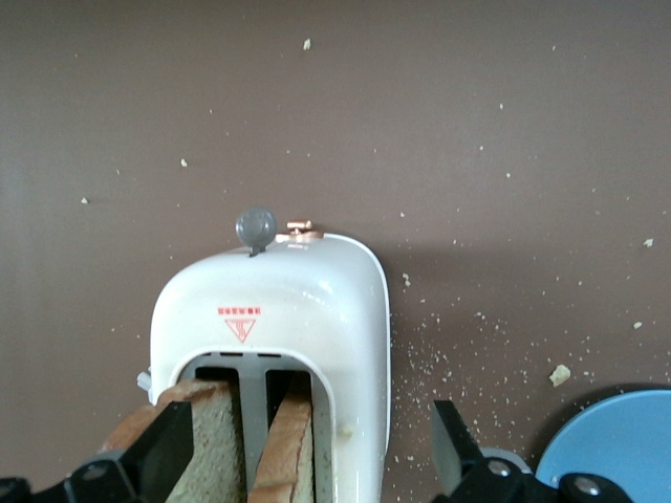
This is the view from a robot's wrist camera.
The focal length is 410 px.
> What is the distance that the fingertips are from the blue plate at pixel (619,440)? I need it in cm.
The blue plate at pixel (619,440) is 31.9 centimeters away.
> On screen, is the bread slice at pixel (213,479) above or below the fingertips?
The bread slice at pixel (213,479) appears below the fingertips in the picture.
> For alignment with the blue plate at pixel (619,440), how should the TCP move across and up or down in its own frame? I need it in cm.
The sideways and vertical offset from the gripper's axis to the blue plate at pixel (619,440) is 24.7 centimeters right and 11.0 centimeters down.
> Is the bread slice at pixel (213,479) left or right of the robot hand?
The answer is left.
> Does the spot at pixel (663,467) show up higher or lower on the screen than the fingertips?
In the picture, the spot at pixel (663,467) appears lower than the fingertips.
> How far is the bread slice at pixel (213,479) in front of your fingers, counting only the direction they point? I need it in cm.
Estimated 4.4 centimeters.
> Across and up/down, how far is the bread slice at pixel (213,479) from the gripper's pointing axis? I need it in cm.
To line the gripper up with the bread slice at pixel (213,479) in its own frame, it should move 5.6 centimeters left and 6.0 centimeters down.
